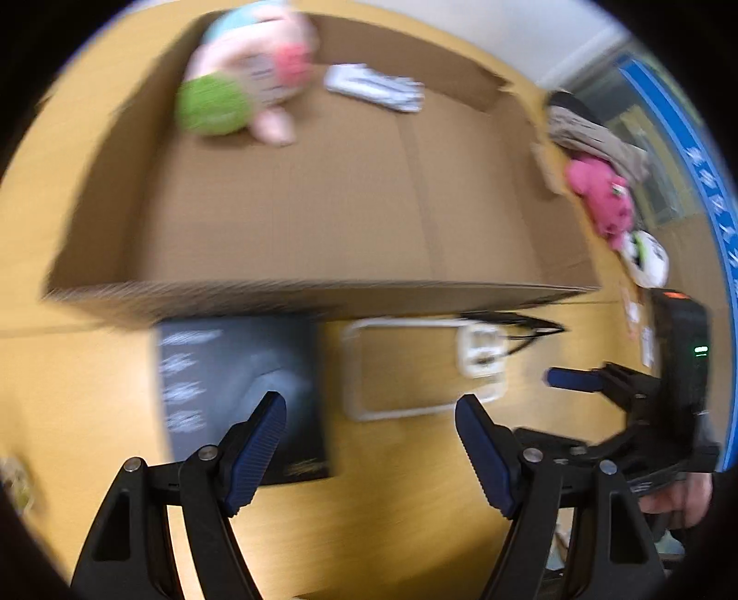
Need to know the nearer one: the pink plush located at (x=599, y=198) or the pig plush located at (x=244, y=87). The pig plush
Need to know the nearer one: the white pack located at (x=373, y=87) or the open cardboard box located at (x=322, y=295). The open cardboard box
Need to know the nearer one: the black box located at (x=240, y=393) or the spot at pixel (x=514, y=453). The spot at pixel (x=514, y=453)
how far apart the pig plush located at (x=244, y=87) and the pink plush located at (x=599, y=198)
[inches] Approximately 25.1 in
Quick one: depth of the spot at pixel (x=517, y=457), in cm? Approximately 7.0 cm
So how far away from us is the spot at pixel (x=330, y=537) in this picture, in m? Approximately 0.181 m
